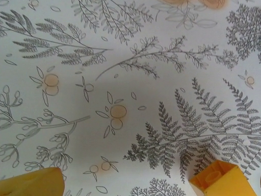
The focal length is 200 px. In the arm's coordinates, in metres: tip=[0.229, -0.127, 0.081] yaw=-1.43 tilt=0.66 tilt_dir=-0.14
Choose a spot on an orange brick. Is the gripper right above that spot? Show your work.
Orange brick: at (228, 195)
Going straight down, the gripper lands at: (143, 160)
Gap right in the picture ≈ 0.054 m
Gap up in the picture ≈ -0.022 m
Picture right, in the arm's axes = (cos(yaw), sin(yaw)) = (cos(-1.43), sin(-1.43)) = (0.140, -0.990)
Picture up, in the arm's axes = (-sin(yaw), cos(yaw)) = (0.990, 0.140)
Move = gap right × picture right + gap up × picture up = 0.054 × (0.140, -0.990) + (-0.022) × (0.990, 0.140) = (-0.014, -0.057) m
Goal = tip + move = (0.229, -0.127) + (-0.014, -0.057) = (0.215, -0.184) m
Length of the move = √((-0.014)² + (-0.057)²) = 0.059 m
Lined up (within 0.02 m)? 0.059 ≥ 0.02, so no
